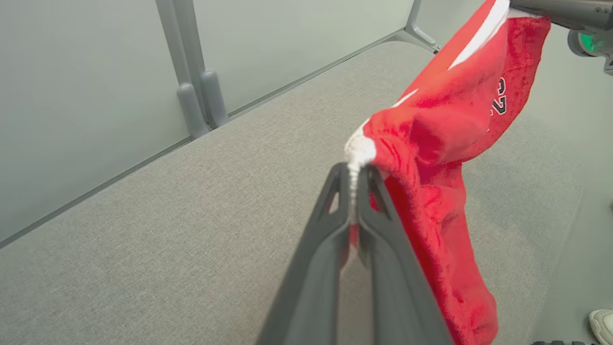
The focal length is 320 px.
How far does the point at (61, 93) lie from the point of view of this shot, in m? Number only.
0.571
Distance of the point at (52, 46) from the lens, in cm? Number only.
51.3
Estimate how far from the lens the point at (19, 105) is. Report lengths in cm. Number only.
53.7
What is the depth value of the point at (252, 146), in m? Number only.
0.478
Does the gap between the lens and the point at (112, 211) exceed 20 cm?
Yes.
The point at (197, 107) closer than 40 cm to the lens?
No.
